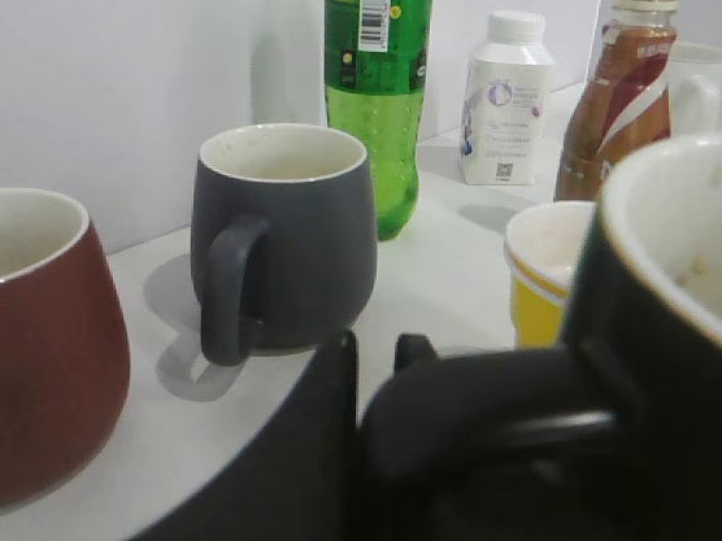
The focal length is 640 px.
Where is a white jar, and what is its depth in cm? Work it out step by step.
Location: (508, 83)
Endpoints: (494, 183), (519, 12)
Apparent span = √((519 - 494)² + (183 - 12)²) = 173 px
Actual span ≈ 12.2 cm
Distance = focal length · actual span / apparent span = 640 · 12.2 / 173 = 45.1 cm
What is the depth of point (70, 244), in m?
0.21
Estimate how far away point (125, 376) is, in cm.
24.1
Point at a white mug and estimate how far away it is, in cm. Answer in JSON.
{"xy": [699, 68], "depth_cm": 49.3}
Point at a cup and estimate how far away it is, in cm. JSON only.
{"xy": [283, 254], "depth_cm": 26.8}
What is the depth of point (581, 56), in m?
0.77
